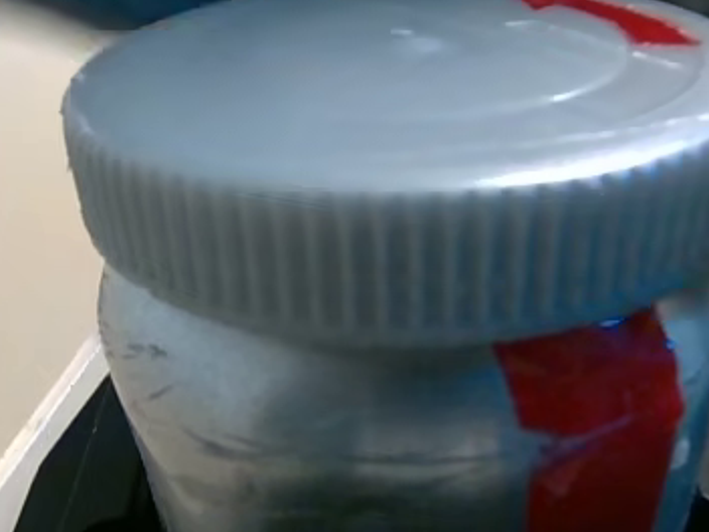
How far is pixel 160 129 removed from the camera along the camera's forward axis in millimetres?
61

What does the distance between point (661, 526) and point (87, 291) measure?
0.907 feet

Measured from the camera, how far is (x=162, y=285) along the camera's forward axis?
0.207 ft

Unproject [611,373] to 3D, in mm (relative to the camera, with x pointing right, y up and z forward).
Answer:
(21, -9, 64)

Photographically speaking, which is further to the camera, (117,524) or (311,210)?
(117,524)

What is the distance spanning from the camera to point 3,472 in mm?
220

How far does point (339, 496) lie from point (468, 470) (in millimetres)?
11

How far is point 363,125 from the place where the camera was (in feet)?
0.201

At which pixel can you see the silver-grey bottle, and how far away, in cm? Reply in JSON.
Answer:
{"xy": [409, 412], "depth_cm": 6.2}

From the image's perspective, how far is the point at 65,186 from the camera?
37.9 centimetres

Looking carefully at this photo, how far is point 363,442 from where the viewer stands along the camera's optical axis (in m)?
0.063

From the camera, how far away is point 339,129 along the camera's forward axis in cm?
6.1

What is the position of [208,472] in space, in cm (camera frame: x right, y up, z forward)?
(-1.3, -1.8, 6.9)

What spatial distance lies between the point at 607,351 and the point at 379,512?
0.074ft

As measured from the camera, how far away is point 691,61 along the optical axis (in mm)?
68
